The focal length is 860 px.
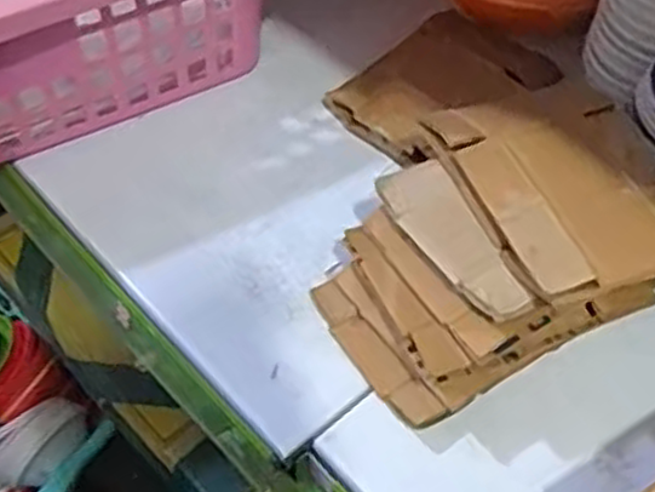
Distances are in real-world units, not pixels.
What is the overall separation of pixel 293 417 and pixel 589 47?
1.027 feet

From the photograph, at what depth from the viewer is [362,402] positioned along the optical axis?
468 mm

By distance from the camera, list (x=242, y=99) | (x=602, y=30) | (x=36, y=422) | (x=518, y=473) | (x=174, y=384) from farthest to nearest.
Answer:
(x=36, y=422)
(x=242, y=99)
(x=602, y=30)
(x=174, y=384)
(x=518, y=473)

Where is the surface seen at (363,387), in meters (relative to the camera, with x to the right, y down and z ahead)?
(0.019, 0.078, 0.474)

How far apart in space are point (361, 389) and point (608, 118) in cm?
19.5

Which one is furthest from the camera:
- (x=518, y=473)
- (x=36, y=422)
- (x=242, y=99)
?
(x=36, y=422)

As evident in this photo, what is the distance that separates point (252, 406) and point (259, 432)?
0.047 ft

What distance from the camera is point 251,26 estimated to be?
1.913 ft

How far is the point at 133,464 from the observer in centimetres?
82.3

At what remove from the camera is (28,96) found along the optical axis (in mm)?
512

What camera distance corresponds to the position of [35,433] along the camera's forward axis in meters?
0.72

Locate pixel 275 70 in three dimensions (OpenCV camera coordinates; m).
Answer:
(-0.039, -0.128, 0.625)

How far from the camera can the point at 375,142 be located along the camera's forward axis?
1.845ft

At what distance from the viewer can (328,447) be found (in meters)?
0.46

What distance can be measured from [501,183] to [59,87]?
0.904 feet

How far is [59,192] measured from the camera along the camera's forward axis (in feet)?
2.01

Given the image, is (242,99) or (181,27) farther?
(242,99)

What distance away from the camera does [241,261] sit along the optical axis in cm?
52.0

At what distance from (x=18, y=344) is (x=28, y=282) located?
0.19 metres

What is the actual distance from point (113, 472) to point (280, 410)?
42.2 centimetres

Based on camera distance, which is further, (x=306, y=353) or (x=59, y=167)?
(x=59, y=167)

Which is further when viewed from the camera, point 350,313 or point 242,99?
point 242,99

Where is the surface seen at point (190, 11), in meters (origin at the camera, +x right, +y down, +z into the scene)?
(-0.086, -0.146, 0.527)
